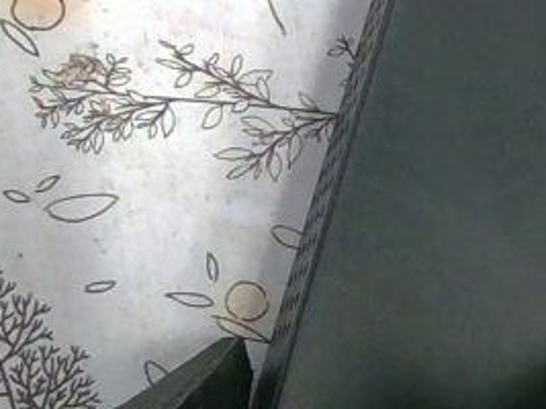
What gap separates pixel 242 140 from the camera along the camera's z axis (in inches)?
6.53

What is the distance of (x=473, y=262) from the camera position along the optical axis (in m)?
0.138

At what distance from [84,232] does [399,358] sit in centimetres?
5.9

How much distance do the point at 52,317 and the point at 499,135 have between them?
3.15 inches

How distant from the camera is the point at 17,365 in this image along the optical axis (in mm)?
153

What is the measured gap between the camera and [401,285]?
13.6 cm

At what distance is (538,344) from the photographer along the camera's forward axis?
13.7cm

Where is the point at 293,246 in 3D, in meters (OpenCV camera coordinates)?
(0.004, 0.008, 0.163)

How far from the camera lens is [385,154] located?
14.0 centimetres

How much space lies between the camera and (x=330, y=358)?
132mm

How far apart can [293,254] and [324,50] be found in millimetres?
40

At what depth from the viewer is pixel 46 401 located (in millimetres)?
153

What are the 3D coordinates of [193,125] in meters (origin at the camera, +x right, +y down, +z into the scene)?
(-0.013, -0.014, 0.165)

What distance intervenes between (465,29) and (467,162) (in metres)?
0.023

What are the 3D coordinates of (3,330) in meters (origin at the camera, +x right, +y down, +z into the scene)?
(-0.042, 0.021, 0.154)

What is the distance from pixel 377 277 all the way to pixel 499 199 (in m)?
0.025

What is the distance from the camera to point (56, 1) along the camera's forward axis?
16.7 centimetres

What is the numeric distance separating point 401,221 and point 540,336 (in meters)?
0.030
